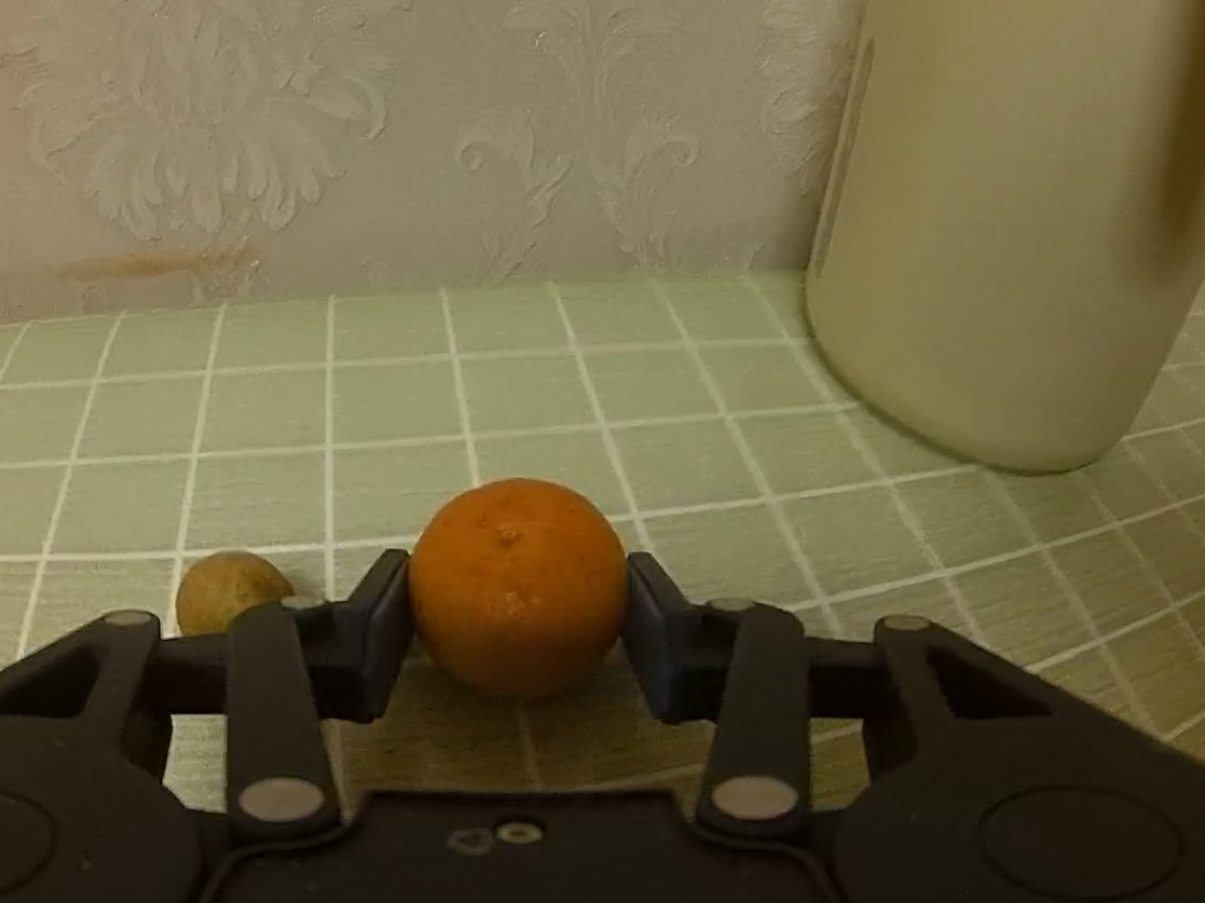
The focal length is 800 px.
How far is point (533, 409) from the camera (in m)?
0.22
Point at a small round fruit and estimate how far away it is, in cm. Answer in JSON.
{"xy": [519, 564], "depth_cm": 12.7}
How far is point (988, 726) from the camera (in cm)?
6.5
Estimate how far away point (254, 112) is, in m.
0.24
